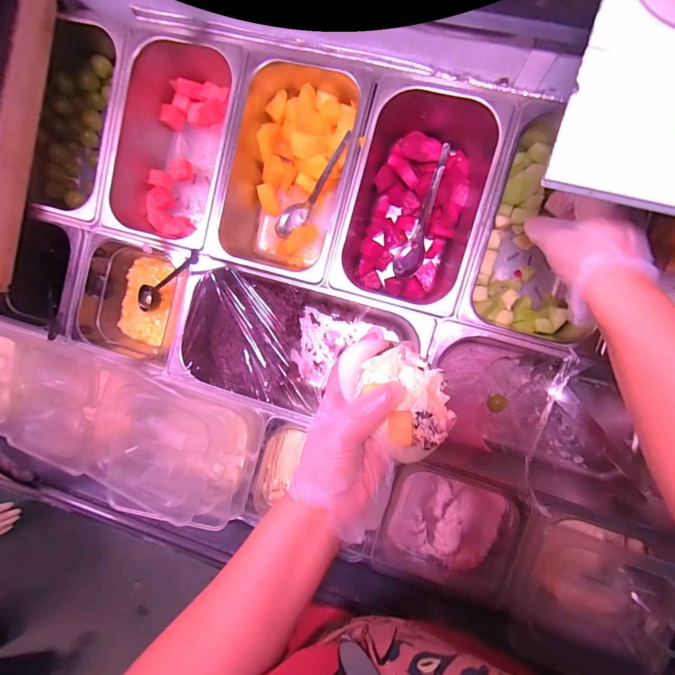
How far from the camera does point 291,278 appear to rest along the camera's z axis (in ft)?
1.443

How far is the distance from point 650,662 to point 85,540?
5.946ft

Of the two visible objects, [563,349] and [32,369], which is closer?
[563,349]

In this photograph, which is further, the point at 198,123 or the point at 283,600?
the point at 198,123

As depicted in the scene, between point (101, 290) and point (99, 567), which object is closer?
point (101, 290)

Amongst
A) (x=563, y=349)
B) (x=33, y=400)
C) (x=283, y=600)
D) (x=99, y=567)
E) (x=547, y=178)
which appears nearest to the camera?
(x=547, y=178)

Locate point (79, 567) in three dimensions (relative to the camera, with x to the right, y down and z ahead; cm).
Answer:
(-108.6, 97.2, 145.4)

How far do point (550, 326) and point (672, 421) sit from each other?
8.22 inches

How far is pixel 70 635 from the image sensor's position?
145.7 centimetres

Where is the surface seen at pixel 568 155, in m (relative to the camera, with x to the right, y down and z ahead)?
(0.161, -0.127, 0.240)

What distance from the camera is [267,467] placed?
48.2cm

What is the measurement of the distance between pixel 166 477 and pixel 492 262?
50.4cm

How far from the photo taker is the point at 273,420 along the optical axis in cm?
44.5

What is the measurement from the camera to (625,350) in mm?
265

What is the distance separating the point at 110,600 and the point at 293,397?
1715 millimetres

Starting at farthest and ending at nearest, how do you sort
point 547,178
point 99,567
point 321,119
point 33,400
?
point 99,567, point 33,400, point 321,119, point 547,178

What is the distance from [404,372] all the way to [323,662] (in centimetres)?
22.0

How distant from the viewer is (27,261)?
0.512 meters

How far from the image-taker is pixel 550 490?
1.617ft

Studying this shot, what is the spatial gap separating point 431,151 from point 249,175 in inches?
9.92

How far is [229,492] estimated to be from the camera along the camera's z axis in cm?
44.7

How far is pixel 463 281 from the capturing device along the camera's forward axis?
40.4 centimetres

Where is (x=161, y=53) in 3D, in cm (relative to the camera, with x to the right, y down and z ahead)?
(-23.5, -37.9, 46.0)
